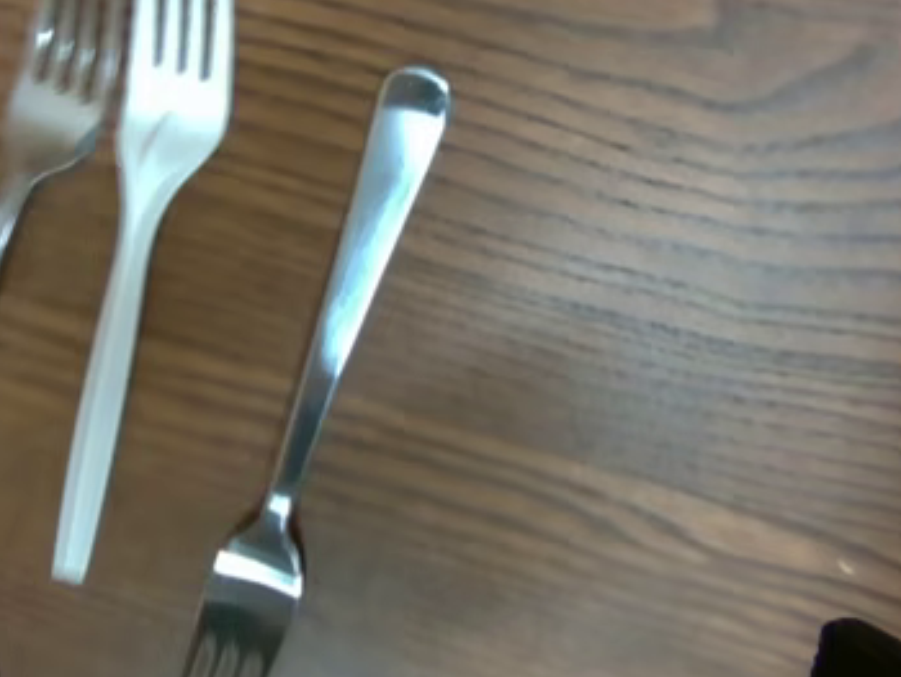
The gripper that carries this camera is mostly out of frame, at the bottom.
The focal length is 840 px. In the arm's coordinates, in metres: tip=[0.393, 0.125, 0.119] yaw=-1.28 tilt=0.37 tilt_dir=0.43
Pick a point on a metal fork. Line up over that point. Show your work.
Metal fork: at (253, 590)
Where the gripper would land: (429, 436)
Gap right in the picture ≈ -0.047 m
Gap up in the picture ≈ -0.042 m
Picture right, in the arm's axes = (cos(yaw), sin(yaw)) = (cos(-1.28), sin(-1.28)) = (0.287, -0.958)
Picture up, in the arm's axes = (-sin(yaw), cos(yaw)) = (0.958, 0.287)
Move = gap right × picture right + gap up × picture up = -0.047 × (0.287, -0.958) + (-0.042) × (0.958, 0.287) = (-0.054, 0.033) m
New position = tip + move = (0.393, 0.125) + (-0.054, 0.033) = (0.339, 0.158) m
Length of the move = √((-0.054)² + 0.033²) = 0.063 m
Already lined up (within 0.02 m)? 0.063 ≥ 0.02, so no
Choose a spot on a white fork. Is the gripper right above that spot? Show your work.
White fork: at (178, 99)
Where the gripper would land: (429, 436)
Gap right in the picture ≈ -0.065 m
Gap up in the picture ≈ 0.086 m
Picture right, in the arm's axes = (cos(yaw), sin(yaw)) = (cos(-1.28), sin(-1.28)) = (0.287, -0.958)
Picture up, in the arm's axes = (-sin(yaw), cos(yaw)) = (0.958, 0.287)
Move = gap right × picture right + gap up × picture up = -0.065 × (0.287, -0.958) + 0.086 × (0.958, 0.287) = (0.064, 0.087) m
New position = tip + move = (0.393, 0.125) + (0.064, 0.087) = (0.457, 0.212) m
Length of the move = √(0.064² + 0.087²) = 0.108 m
Lined up (within 0.02 m)? 0.108 ≥ 0.02, so no
